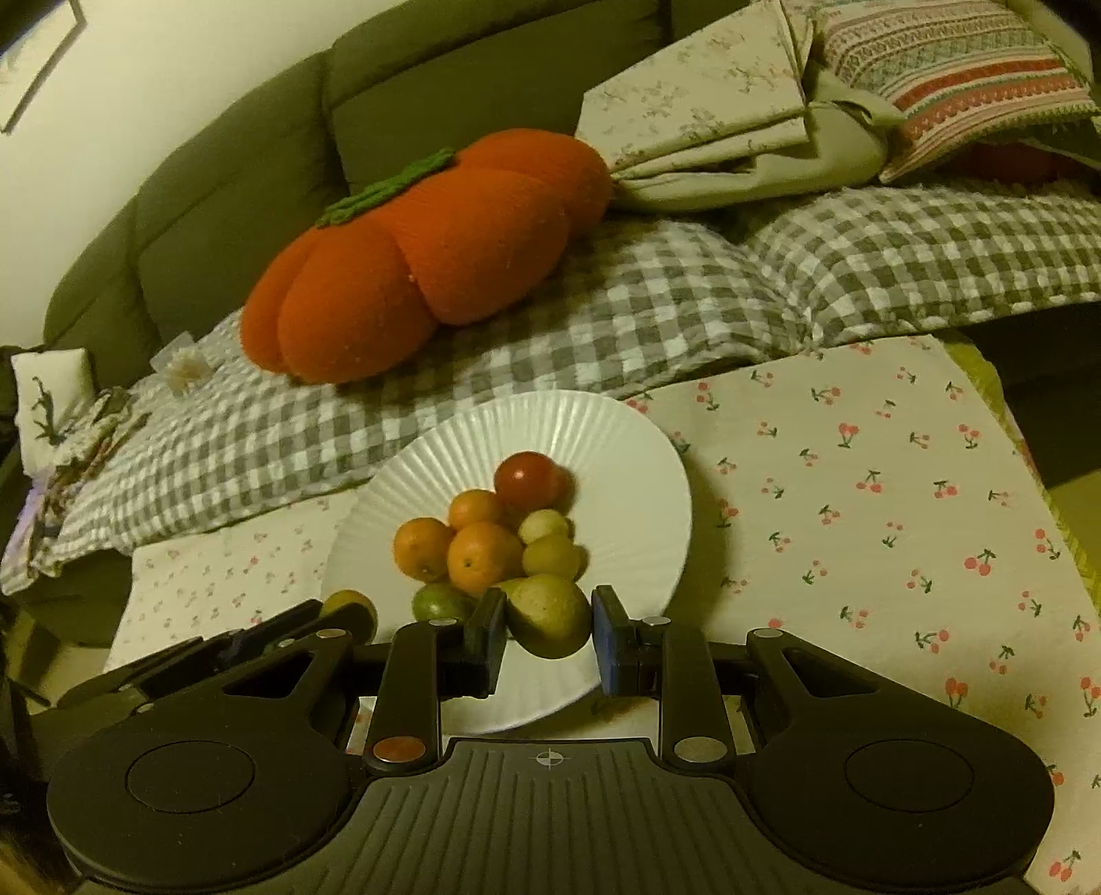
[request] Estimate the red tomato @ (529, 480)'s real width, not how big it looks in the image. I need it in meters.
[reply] ~0.038m
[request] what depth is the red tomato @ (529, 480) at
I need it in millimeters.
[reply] ~277mm
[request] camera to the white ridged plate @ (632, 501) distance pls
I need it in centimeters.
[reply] ~26.0cm
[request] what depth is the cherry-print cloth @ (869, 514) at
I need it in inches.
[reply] ~8.9in
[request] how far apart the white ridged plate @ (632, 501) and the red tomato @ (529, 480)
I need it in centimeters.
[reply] ~5.7cm
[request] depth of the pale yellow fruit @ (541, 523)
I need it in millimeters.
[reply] ~272mm
